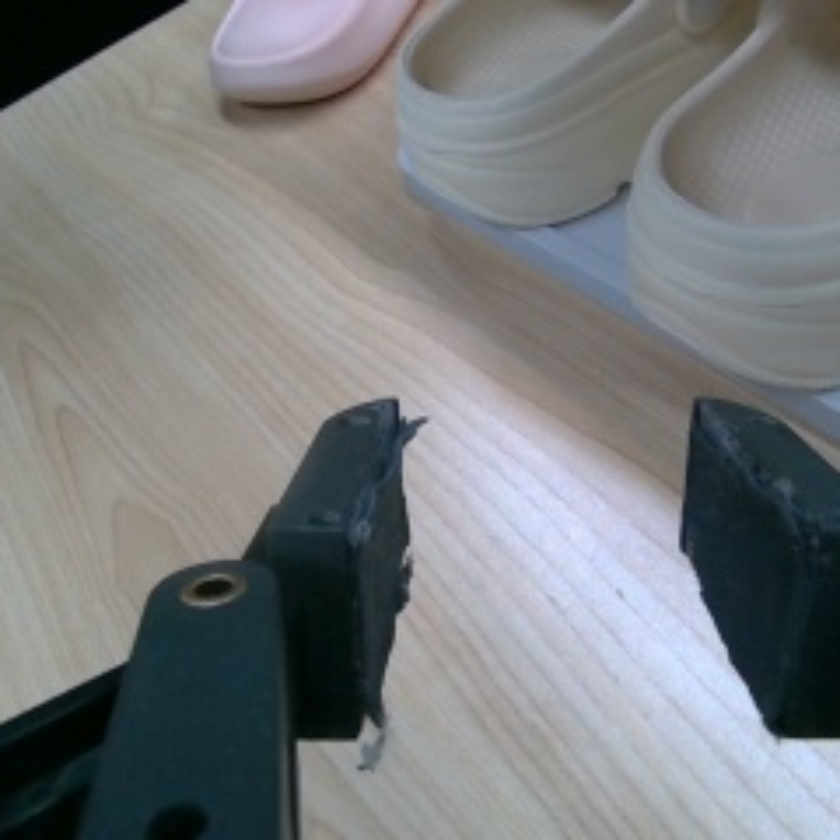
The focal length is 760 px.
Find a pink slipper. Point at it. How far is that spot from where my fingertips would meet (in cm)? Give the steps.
Where the fingertips would meet: pixel (545, 463), depth ≈ 11.2 cm
Pink slipper: pixel (299, 47), depth ≈ 35.2 cm
Forward = object depth - fingertip depth = 35.2 - 11.2 = 24.0 cm
Right of the fingertips ≈ -9.5 cm
Down from the fingertips ≈ -18.0 cm
Distance = √(forward² + right² + down²) = √(24.0² + (-9.5)² + (-18.0)²) = 31.5 cm
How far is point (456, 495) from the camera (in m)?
0.228
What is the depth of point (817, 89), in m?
0.226
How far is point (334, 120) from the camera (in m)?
0.360
